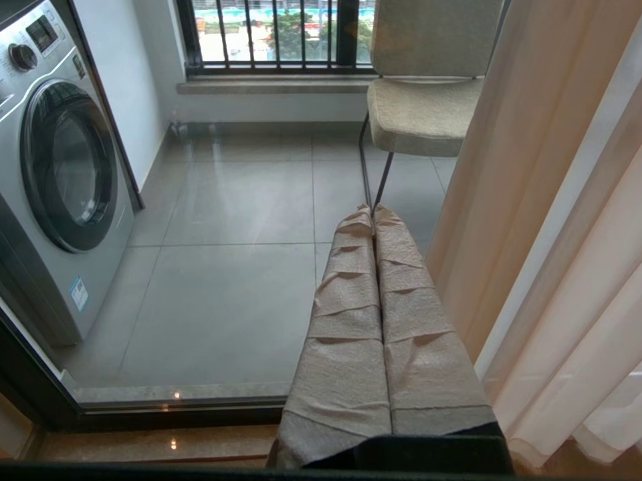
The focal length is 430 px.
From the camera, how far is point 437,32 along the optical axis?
160.9cm

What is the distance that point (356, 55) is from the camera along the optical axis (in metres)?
1.98

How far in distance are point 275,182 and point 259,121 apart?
421 mm

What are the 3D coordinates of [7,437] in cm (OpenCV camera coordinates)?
(-69.4, 43.7, 98.0)

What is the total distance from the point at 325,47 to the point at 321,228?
87.8 cm

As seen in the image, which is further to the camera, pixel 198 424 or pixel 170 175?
pixel 170 175

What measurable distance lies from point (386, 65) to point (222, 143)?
32.51 inches

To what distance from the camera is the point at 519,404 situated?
817mm

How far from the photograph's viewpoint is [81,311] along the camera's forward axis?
1.26 m

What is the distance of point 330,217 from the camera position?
1.70 metres

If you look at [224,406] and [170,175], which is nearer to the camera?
[224,406]

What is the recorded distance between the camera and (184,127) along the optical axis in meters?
2.08

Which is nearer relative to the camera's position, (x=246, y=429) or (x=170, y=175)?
(x=246, y=429)

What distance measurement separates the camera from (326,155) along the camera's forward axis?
1.96 metres

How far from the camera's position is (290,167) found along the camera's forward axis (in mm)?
1912

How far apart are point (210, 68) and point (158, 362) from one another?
1.33m

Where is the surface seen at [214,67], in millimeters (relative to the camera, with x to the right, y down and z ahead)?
(-477, -778, 1979)

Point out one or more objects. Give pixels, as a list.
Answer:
- curtains [608,233]
